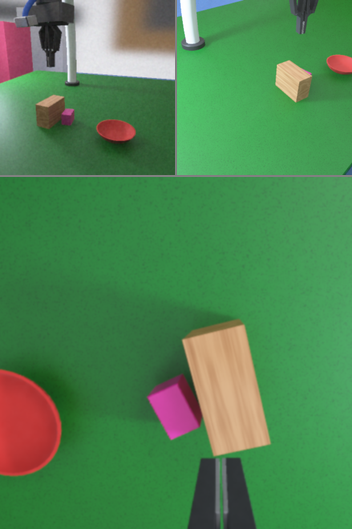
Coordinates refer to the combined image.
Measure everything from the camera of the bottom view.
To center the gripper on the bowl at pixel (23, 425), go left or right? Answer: Going by the photo, left.
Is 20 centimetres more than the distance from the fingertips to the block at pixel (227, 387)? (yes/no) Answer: yes
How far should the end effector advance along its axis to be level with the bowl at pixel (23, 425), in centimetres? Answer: Something like 18.6 centimetres.
